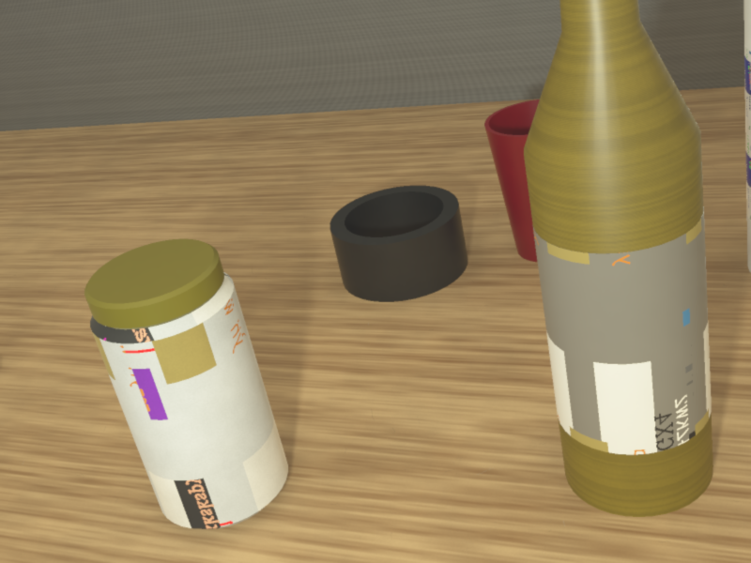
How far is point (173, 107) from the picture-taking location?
120.9 cm

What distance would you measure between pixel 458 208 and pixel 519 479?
0.845ft

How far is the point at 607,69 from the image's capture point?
1.304ft

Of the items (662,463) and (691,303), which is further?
(662,463)

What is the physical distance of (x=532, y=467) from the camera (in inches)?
21.14

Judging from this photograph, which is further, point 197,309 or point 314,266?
point 314,266

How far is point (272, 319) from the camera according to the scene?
73.6cm

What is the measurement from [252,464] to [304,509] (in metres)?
0.041

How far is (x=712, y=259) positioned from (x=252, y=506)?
36.6 cm

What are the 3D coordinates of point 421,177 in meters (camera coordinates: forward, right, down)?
(0.915, 0.042, -0.096)

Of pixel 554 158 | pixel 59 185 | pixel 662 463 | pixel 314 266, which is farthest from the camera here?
pixel 59 185

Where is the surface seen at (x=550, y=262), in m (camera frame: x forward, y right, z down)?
(0.444, 0.079, -0.009)

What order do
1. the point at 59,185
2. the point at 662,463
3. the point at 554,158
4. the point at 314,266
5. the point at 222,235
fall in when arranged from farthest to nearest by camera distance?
the point at 59,185
the point at 222,235
the point at 314,266
the point at 662,463
the point at 554,158

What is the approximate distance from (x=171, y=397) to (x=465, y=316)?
256mm

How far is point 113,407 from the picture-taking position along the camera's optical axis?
2.204 feet

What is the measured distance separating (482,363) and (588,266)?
0.705ft

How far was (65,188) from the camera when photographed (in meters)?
1.080

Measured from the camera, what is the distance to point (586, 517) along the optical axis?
19.56 inches

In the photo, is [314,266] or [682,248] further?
[314,266]

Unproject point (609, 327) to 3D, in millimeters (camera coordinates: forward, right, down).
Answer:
(439, 104, 20)

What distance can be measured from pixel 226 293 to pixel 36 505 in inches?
8.00

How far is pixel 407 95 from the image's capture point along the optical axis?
42.88 inches

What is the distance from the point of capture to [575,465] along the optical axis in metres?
0.499
